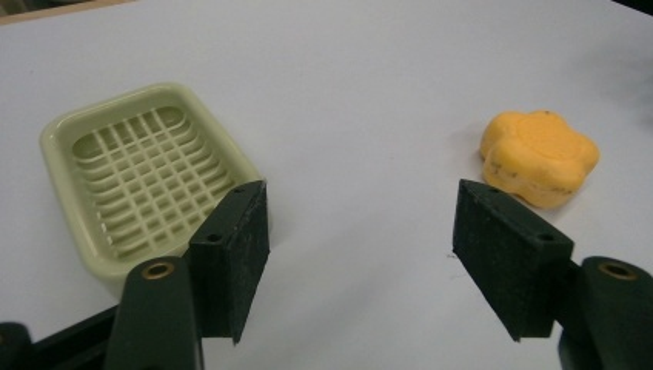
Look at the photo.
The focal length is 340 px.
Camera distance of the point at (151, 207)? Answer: Approx. 6.9 inches.
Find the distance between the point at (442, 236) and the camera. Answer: Approx. 7.5 inches.
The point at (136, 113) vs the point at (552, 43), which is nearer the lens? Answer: The point at (136, 113).
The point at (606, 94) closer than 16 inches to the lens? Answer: Yep.
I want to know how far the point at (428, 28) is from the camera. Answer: Approx. 13.5 inches.
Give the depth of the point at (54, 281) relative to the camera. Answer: Approx. 6.4 inches.
